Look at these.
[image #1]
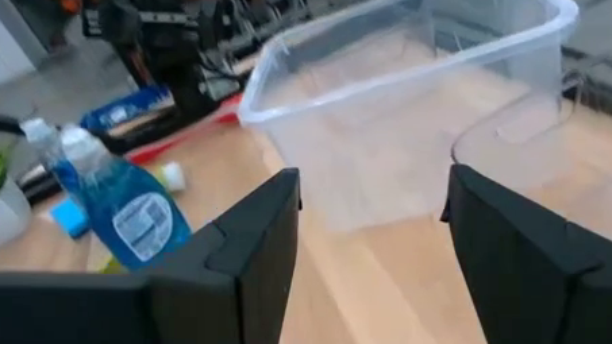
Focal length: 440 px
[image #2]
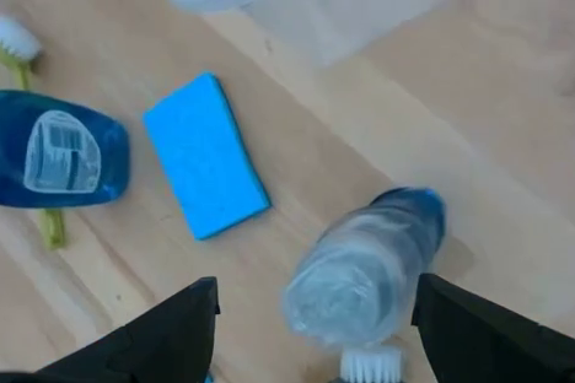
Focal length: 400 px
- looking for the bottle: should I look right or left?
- left
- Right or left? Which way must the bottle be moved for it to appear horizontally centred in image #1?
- right
